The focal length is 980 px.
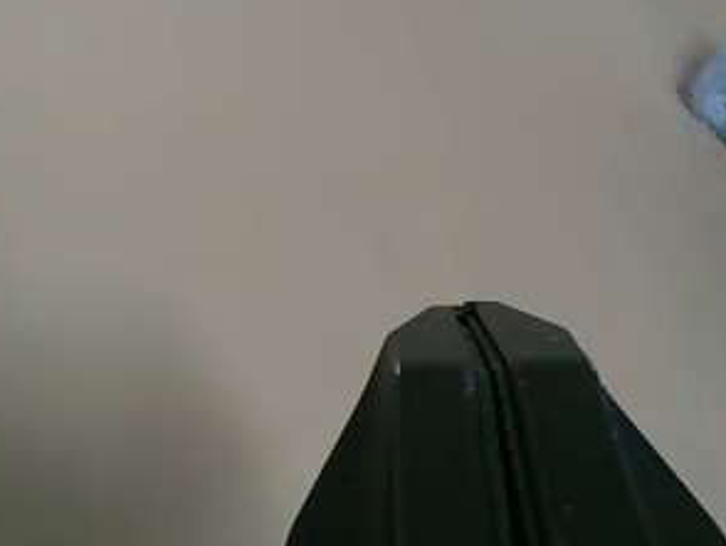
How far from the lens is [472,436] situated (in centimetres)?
7.0

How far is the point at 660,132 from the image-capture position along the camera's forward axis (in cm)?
44.2

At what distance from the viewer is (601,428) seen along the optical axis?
0.07 meters

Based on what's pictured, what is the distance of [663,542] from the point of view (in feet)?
0.21

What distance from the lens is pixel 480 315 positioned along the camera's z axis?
8.7 cm

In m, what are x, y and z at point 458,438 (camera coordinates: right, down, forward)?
(0.007, 0.012, 0.069)

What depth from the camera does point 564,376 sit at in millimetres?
75

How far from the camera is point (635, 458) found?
70 millimetres

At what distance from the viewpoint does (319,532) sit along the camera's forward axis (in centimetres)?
6.9

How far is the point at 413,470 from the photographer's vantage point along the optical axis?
6.6 cm
